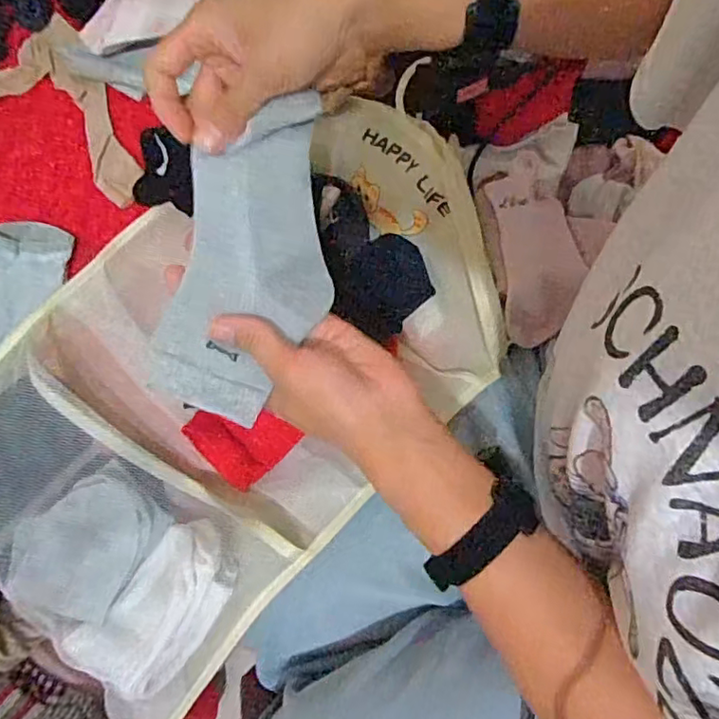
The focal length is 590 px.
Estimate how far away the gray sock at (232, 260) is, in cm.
38.5
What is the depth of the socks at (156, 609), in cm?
46.9
